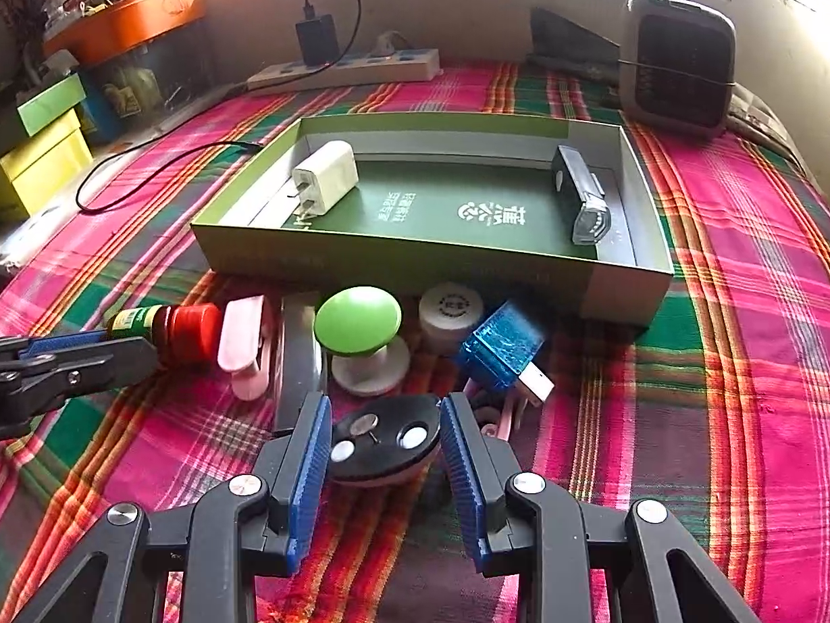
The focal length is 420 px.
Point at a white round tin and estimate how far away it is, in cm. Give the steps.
Position in the image: (450, 307)
Endpoints: (425, 340), (468, 286)
Apparent size = sqrt((468 - 425)^2 + (340 - 286)^2) = 69 px
Real size: about 2.9 cm
Depth = focal length * real size / apparent size = 420 * 2.9 / 69 = 17.7 cm
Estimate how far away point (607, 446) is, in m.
0.133
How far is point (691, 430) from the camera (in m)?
0.127
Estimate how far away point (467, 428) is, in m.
0.098
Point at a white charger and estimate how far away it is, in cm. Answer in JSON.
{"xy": [325, 179], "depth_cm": 24.6}
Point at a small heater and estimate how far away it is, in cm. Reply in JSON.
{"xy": [679, 57], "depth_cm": 25.0}
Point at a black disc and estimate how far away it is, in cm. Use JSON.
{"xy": [385, 442], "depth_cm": 12.9}
